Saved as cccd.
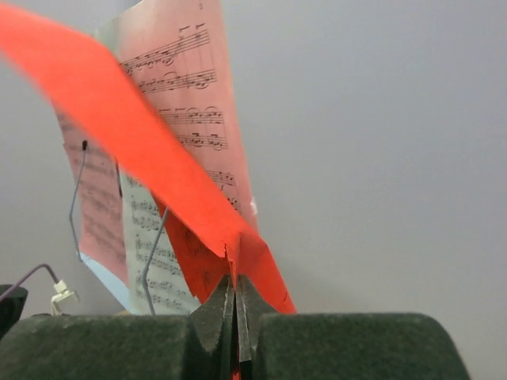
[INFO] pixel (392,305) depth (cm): 63.4
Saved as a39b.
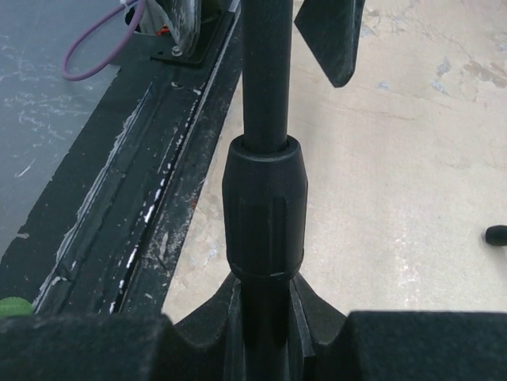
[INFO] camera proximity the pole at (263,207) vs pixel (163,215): pole at (263,207)
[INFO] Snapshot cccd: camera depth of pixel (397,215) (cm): 58.8
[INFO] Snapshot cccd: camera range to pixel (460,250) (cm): 52.2
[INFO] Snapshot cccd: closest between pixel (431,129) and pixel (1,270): pixel (431,129)
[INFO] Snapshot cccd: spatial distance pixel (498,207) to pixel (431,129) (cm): 13.8
